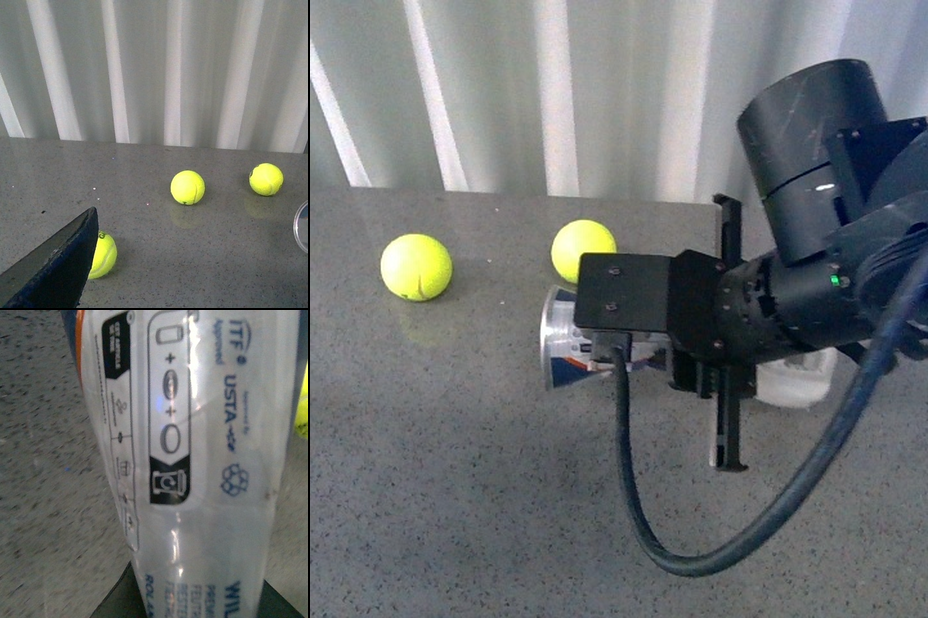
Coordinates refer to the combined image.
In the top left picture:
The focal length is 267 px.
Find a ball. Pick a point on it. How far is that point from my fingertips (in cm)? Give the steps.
Where the fingertips would meet: pixel (203, 219), depth ~ 10.2 cm
Ball: pixel (102, 254), depth ~ 36.4 cm
Ahead = object depth - fingertip depth = 36.4 - 10.2 = 26.2 cm
Right of the fingertips ~ -11.6 cm
Down from the fingertips ~ 10.4 cm
Distance = sqrt(ahead**2 + right**2 + down**2) = sqrt(26.2**2 + (-11.6)**2 + 10.4**2) = 30.5 cm
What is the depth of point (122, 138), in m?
0.738
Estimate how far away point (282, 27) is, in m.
0.591
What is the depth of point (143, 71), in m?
0.649
